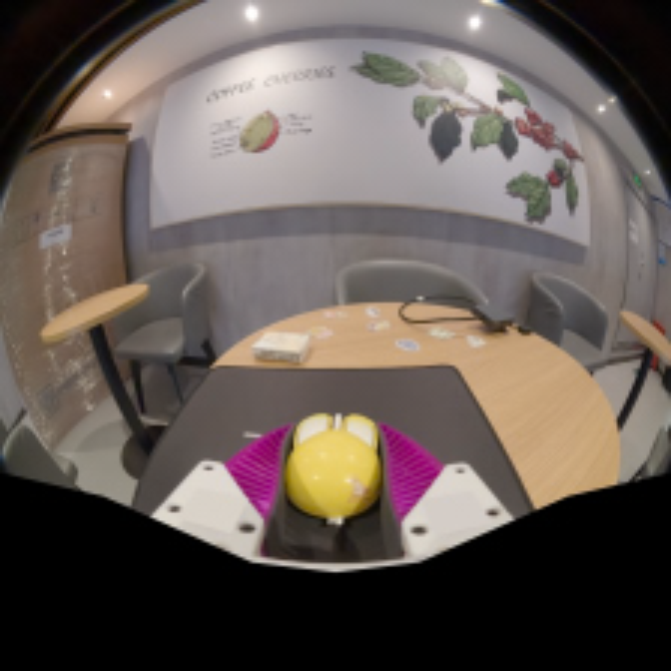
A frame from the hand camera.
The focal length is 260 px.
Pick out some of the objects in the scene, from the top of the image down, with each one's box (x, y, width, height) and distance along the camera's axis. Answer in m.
1. gray chair: [336, 261, 152, 45], 1.067 m
2. gray chair: [114, 264, 102, 146], 1.344 m
3. black cable with adapter: [398, 297, 132, 39], 0.370 m
4. white small box: [252, 333, 60, 29], 0.313 m
5. black mat: [132, 365, 401, 153], 0.230 m
6. small sticker: [350, 479, 18, 21], 0.101 m

